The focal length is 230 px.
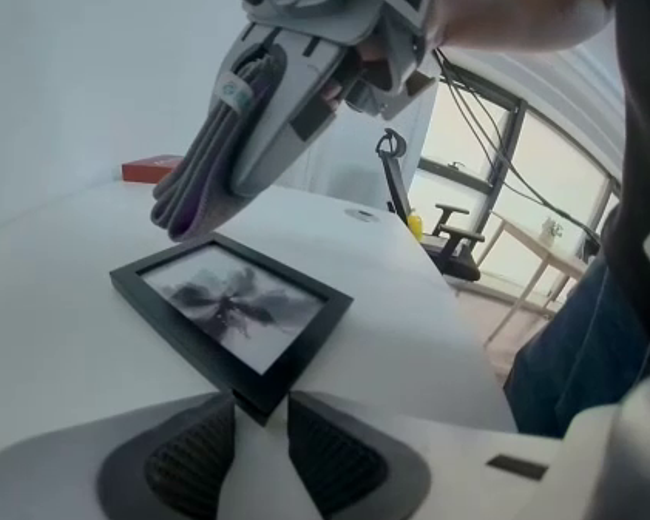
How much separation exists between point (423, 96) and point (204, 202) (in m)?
2.032

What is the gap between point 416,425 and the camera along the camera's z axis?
0.121 m

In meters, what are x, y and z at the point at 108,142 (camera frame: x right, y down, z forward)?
(-0.413, -0.257, 0.317)

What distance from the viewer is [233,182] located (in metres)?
0.134

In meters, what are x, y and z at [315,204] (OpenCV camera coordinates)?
(-0.016, -0.107, 0.451)

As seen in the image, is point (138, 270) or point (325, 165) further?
point (325, 165)

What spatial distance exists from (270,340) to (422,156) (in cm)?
222.6

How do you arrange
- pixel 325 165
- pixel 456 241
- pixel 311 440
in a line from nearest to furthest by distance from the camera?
pixel 311 440, pixel 456 241, pixel 325 165

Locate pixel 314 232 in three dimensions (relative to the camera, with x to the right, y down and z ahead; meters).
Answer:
(-0.014, -0.038, 0.324)

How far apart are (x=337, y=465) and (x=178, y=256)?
0.617 feet

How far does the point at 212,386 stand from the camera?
0.327 feet

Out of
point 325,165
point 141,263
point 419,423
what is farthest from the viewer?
point 325,165

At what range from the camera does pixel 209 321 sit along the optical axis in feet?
0.422

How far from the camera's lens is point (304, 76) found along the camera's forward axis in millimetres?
103

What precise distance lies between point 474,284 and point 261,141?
9.567ft

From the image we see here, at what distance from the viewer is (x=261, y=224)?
30.3cm

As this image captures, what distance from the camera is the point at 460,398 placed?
141mm

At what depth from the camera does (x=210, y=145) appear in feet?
0.377

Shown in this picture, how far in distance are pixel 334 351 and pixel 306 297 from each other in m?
0.048

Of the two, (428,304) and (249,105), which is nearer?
(249,105)

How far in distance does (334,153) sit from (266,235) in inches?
58.38

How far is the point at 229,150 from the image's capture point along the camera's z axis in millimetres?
122

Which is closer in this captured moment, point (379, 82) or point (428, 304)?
point (379, 82)
